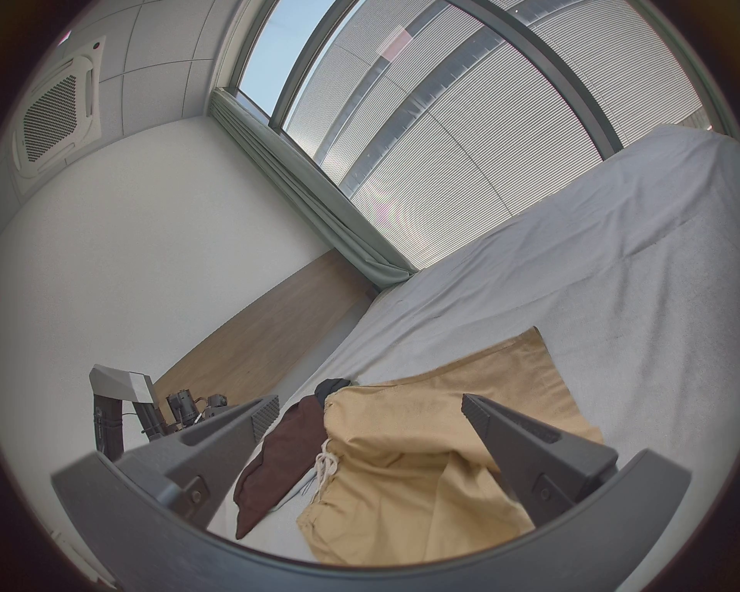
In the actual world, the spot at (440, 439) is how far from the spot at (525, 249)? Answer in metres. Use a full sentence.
Measured point to point, the spot at (440, 439) and the spot at (525, 249) are 0.564 metres apart.
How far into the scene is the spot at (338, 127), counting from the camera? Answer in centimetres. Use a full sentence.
The z-distance from the camera to the spot at (338, 127) is 106.5 centimetres.
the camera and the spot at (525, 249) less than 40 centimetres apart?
nope
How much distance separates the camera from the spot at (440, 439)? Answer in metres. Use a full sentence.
The depth of the spot at (440, 439) is 0.167 metres.
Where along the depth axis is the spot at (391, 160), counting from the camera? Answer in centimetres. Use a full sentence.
Measured from the camera, the spot at (391, 160) is 102.5 centimetres away.
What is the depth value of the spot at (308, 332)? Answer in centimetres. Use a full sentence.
Relative to the camera, the spot at (308, 332) sits at a depth of 107.2 centimetres.
